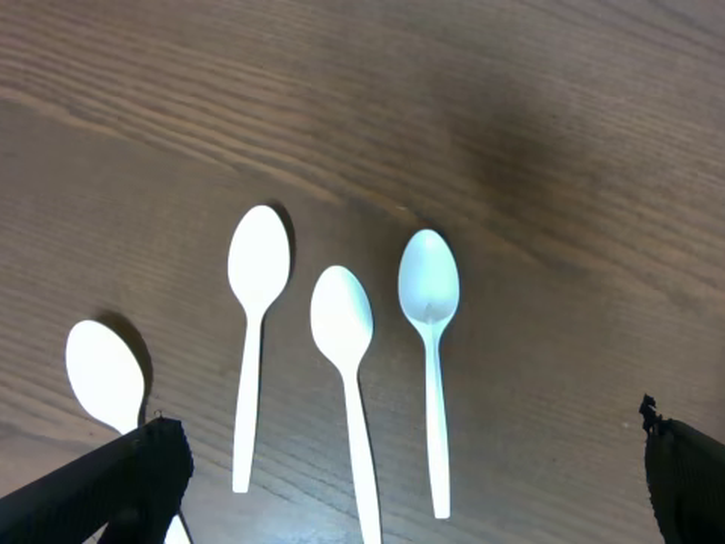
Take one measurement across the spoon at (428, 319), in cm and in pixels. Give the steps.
Physical span ≈ 14.7 cm
Opposite edges: (428, 230), (428, 478)
Span in pixels = 478 − 230 = 248 px
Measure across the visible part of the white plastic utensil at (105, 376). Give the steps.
Physical span ≈ 3.8 cm
Opposite edges: (74, 392), (136, 361)
Span in pixels = √((136 − 74)² + (392 − 361)²) = 69 px
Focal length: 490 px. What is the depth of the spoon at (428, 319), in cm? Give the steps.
Depth = focal length × physical span ÷ span in pixels = 490 × 14.7 ÷ 248 = 29.0 cm
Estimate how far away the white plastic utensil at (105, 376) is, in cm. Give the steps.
Depth = focal length × physical span ÷ span in pixels = 490 × 3.8 ÷ 69 = 27.0 cm
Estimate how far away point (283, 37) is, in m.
0.351
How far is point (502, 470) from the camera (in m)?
0.287
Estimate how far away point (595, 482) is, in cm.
28.8
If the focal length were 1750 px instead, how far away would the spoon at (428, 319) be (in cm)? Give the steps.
Depth = focal length × physical span ÷ span in pixels = 1750 × 14.7 ÷ 248 = 103.7 cm
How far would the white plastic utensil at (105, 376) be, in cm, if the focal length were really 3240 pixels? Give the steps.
Depth = focal length × physical span ÷ span in pixels = 3240 × 3.8 ÷ 69 = 178.4 cm
